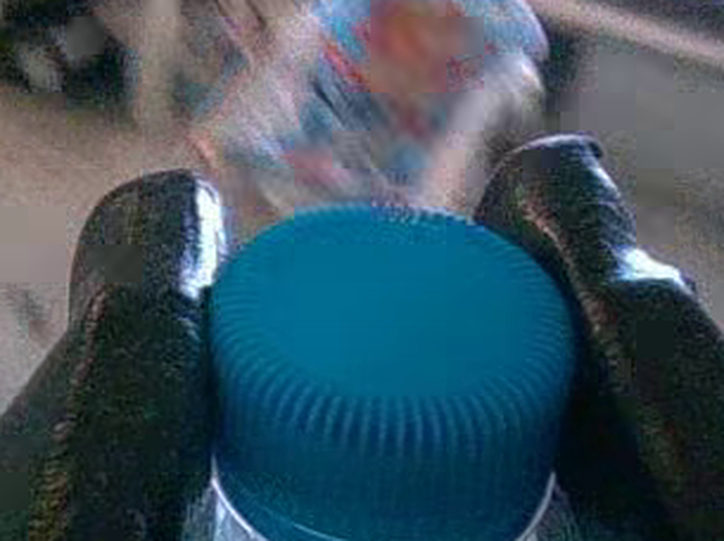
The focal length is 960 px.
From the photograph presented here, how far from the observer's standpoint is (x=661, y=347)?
7.1 cm

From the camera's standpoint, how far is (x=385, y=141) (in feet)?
4.668

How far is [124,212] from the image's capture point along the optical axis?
87mm

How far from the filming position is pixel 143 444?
0.061 metres

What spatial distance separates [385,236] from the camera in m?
0.085

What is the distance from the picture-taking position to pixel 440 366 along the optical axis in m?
0.072

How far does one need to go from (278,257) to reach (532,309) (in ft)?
0.071

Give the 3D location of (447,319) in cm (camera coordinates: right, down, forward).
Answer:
(0.6, 0.4, 7.7)

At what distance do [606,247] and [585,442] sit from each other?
1.8cm

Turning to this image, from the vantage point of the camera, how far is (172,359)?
0.068m

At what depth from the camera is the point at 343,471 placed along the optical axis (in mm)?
70

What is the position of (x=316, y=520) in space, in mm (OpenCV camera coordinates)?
(-4, 18, 73)

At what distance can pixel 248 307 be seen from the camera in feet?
0.252

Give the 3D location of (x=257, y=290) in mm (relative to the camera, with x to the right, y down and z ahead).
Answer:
(-9, 2, 79)
